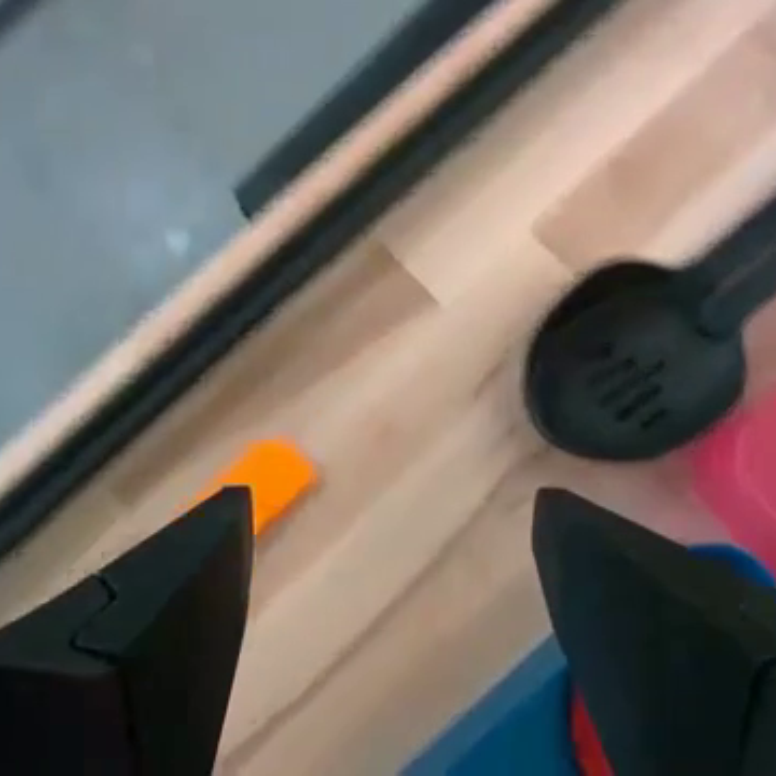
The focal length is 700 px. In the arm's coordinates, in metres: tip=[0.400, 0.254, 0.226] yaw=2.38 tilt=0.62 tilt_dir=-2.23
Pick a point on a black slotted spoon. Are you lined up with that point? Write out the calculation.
Black slotted spoon: at (634, 378)
Where the gripper would land if it went straight down: (389, 563)
Error right in the image ≈ 0.107 m
Error up in the image ≈ 0.076 m
Image right, in the arm's axes = (cos(yaw), sin(yaw)) = (cos(2.38), sin(2.38)) = (-0.724, 0.690)
Image up, in the arm's axes = (-sin(yaw), cos(yaw)) = (-0.690, -0.724)
Move = error right × image right + error up × image up = 0.107 × (-0.724, 0.690) + 0.076 × (-0.690, -0.724) = (-0.130, 0.019) m
Goal = tip + move = (0.400, 0.254) + (-0.130, 0.019) = (0.270, 0.273) m
Distance to move = √((-0.130)² + 0.019²) = 0.131 m
Lined up (within 0.02 m)? 0.131 ≥ 0.02, so no
